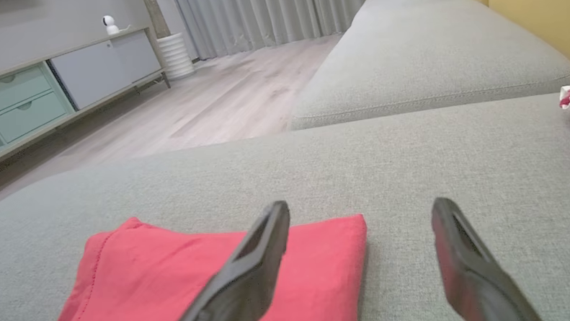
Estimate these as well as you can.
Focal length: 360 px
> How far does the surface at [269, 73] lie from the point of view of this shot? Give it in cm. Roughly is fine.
276 cm.
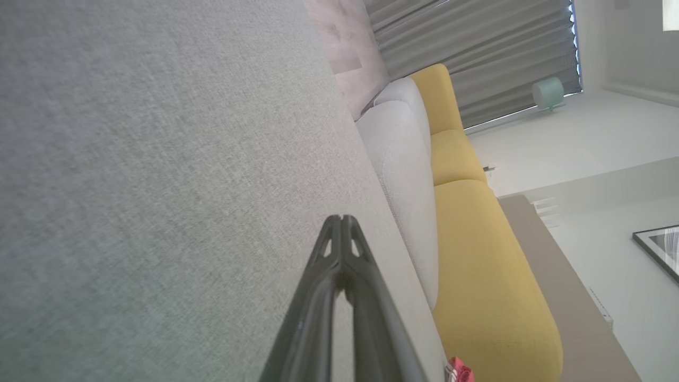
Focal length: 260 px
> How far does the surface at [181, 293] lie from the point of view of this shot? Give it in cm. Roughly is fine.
12 cm.
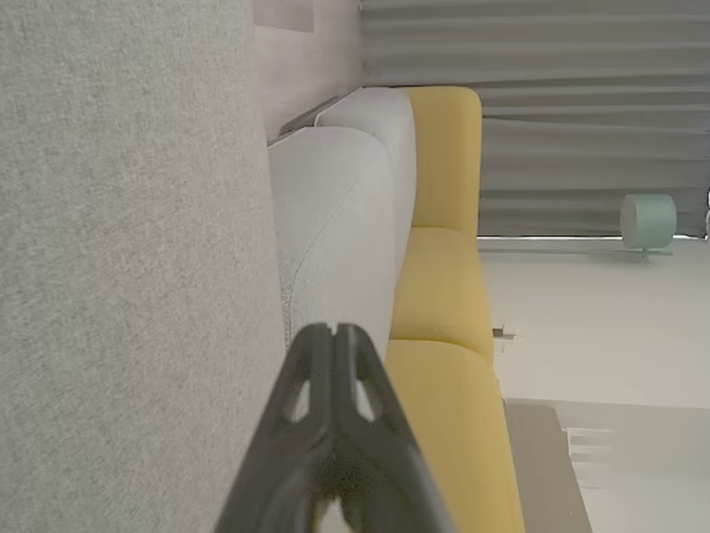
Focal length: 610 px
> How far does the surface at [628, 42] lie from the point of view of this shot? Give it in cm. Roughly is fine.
344 cm.
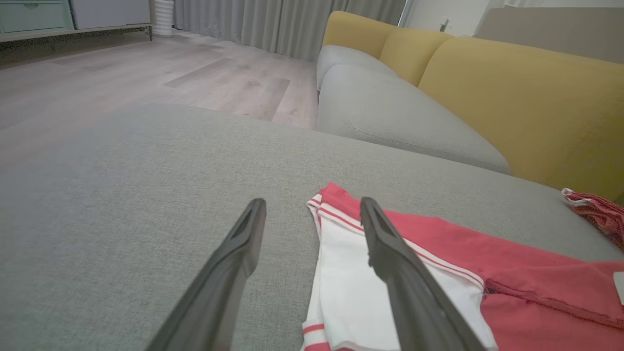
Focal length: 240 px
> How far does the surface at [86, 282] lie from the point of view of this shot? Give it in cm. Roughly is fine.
16 cm.
